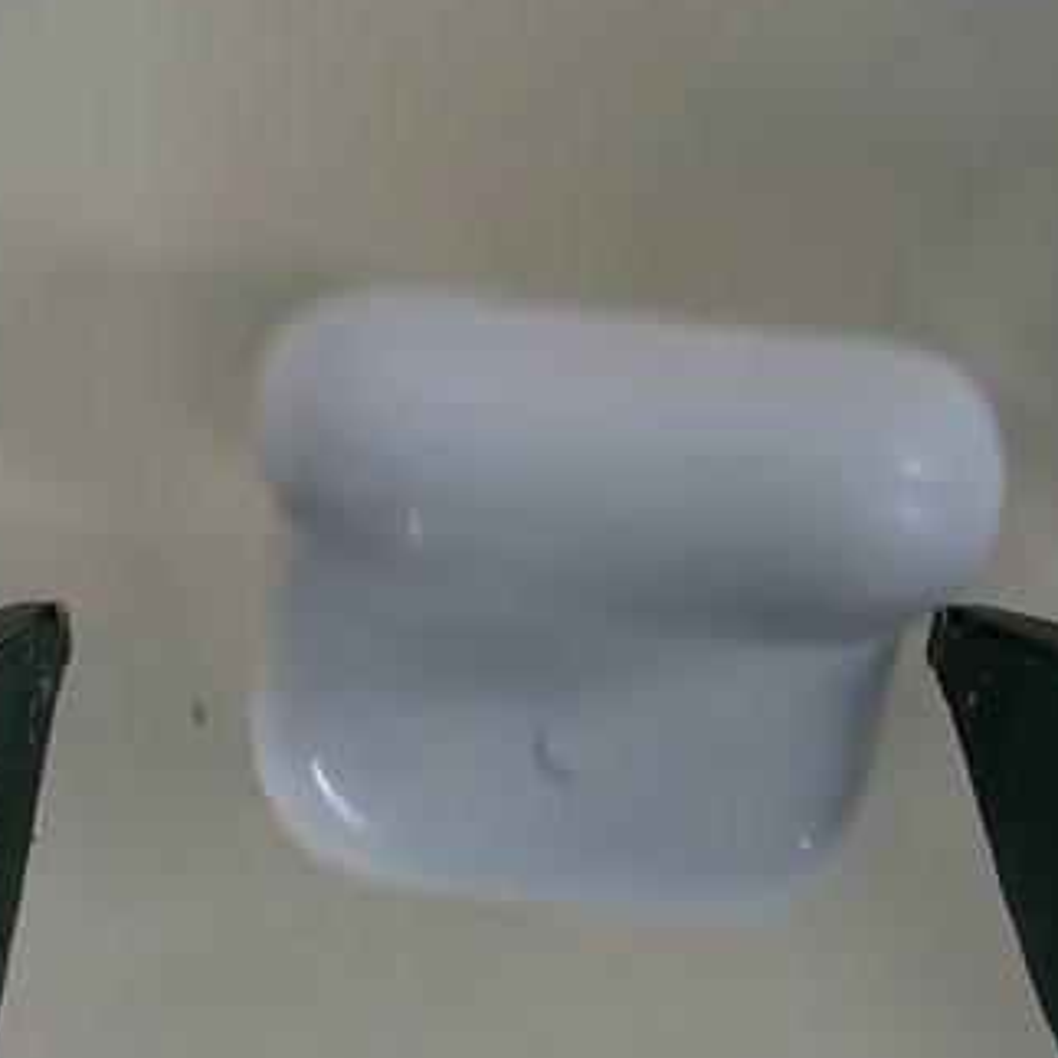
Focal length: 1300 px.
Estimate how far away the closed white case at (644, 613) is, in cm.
9.8
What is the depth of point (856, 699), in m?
0.09
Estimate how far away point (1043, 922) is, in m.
0.09
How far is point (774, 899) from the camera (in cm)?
10.7
